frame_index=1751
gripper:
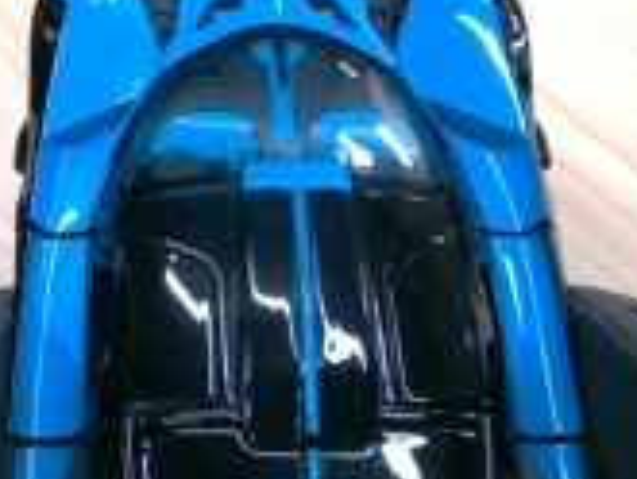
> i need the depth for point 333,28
3.9 inches
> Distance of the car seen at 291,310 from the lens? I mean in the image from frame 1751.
2.9 inches
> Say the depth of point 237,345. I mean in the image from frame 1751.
2.9 inches
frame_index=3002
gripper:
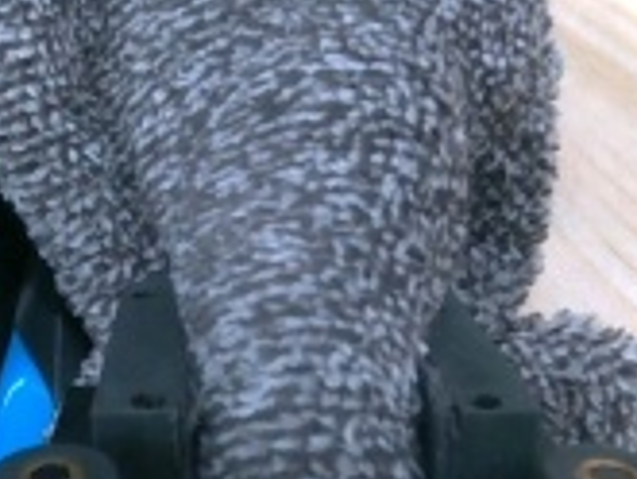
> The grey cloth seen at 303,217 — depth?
3.0 inches
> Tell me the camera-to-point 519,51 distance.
3.8 inches
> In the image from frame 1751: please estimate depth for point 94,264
3.2 inches
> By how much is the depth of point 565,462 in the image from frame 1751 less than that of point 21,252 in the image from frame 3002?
1.2 inches
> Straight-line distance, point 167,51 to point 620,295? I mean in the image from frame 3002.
3.5 inches
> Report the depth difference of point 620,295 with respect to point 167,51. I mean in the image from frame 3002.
2.2 inches
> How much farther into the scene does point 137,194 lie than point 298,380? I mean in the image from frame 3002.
0.9 inches
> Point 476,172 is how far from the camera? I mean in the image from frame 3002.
3.8 inches
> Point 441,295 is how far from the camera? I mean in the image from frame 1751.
3.1 inches
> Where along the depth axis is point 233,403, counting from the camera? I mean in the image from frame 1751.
2.8 inches
